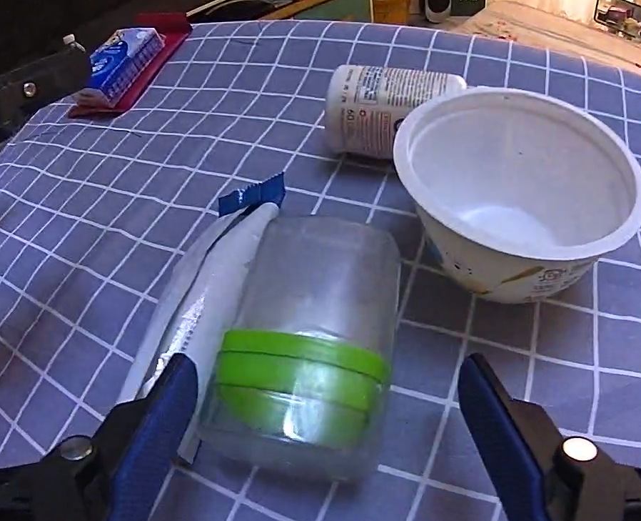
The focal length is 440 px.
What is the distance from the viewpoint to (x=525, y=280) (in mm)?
130

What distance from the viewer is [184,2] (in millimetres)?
1431

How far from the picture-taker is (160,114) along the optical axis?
0.943ft

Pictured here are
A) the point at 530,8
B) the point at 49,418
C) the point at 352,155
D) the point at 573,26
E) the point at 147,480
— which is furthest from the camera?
the point at 530,8

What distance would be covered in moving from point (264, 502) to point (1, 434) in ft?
0.408

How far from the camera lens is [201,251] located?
0.535 ft

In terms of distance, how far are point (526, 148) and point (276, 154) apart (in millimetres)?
134

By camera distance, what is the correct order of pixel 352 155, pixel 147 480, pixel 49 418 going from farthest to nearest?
1. pixel 352 155
2. pixel 49 418
3. pixel 147 480

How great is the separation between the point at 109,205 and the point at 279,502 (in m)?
0.186

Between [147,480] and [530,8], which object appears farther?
[530,8]

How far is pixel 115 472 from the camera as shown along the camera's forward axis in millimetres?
67

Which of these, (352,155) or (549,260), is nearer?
(549,260)

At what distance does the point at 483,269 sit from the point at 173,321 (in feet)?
0.331

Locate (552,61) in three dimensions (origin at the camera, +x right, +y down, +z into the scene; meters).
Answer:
(0.151, -0.130, 0.237)

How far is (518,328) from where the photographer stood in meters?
0.153

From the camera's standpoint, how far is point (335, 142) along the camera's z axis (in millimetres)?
211

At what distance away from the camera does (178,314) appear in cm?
13.8

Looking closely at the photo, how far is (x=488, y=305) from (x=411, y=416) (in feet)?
0.176

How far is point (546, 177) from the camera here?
15.8 cm

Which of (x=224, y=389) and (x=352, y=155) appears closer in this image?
(x=224, y=389)

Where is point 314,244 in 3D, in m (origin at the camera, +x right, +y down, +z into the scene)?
(-0.002, -0.005, 0.132)

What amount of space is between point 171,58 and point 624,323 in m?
0.365

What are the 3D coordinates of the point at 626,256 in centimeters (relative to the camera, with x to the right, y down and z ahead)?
(13.9, -0.1, 16.5)
